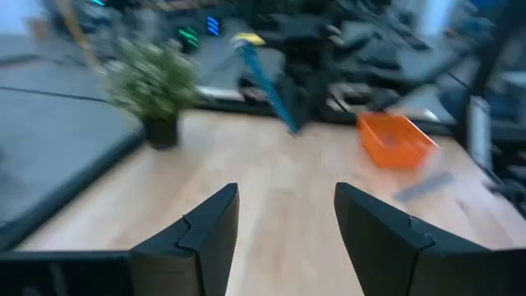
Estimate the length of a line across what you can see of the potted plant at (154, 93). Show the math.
Physical size ~ 20.1 cm
Edges: (152, 145), (156, 46)
Size in pixels = sqrt((156 - 152)**2 + (145 - 46)**2) = 99 px
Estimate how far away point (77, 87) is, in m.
3.31
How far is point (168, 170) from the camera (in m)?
0.51
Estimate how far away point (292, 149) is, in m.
0.59
